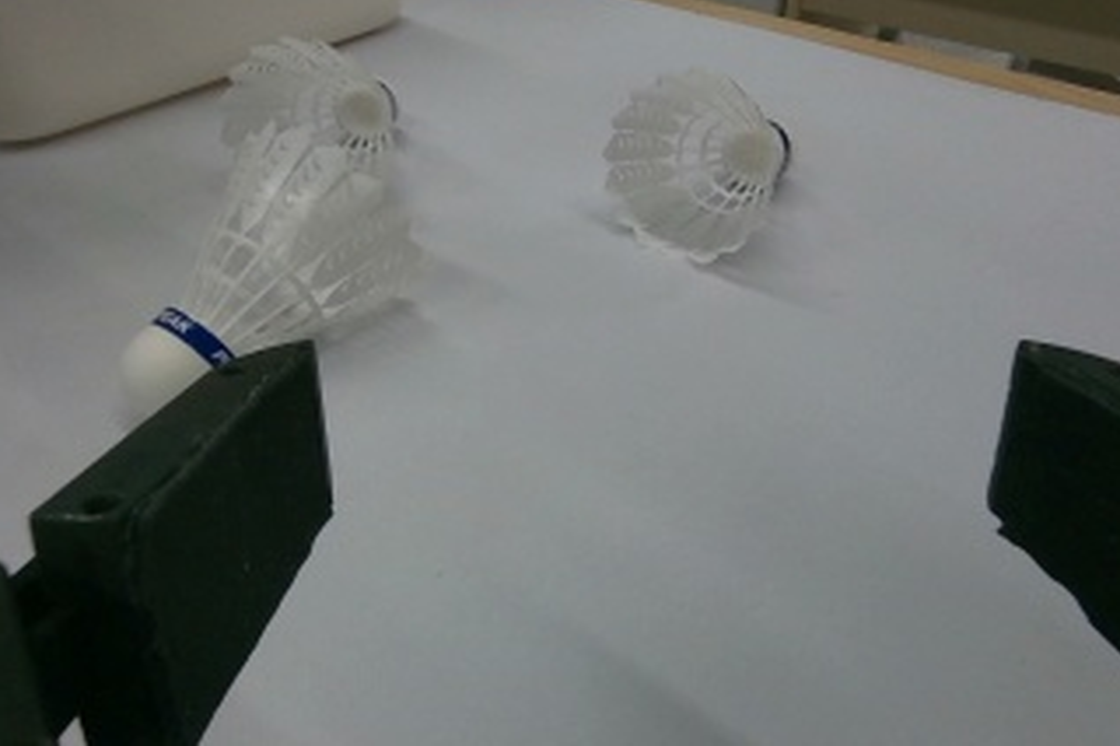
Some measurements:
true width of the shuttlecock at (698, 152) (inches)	2
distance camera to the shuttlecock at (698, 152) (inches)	10
